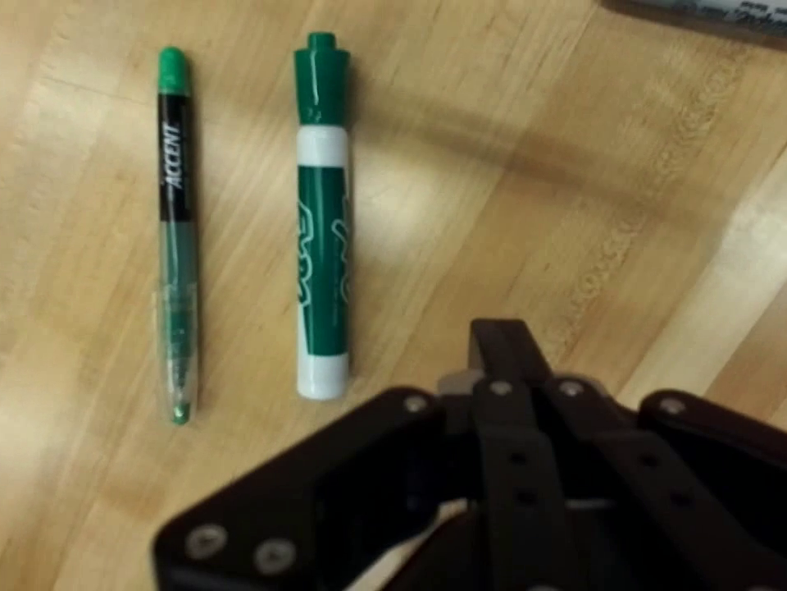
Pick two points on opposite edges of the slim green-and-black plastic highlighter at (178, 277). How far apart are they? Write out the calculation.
Physical size ≈ 13.5 cm
Endpoints: (177, 49), (179, 424)
Size in the image = √((179 − 177)² + (424 − 49)²) = 375 px
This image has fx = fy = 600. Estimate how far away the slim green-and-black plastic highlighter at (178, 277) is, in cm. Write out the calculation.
Depth = focal length × physical size ÷ size in the image = 600 × 13.5 ÷ 375 = 21.6 cm
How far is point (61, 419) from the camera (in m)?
0.246
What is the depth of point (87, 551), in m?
0.259
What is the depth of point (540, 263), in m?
0.216
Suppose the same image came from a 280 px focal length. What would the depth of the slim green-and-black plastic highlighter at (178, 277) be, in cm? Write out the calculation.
Depth = focal length × physical size ÷ size in the image = 280 × 13.5 ÷ 375 = 10.1 cm
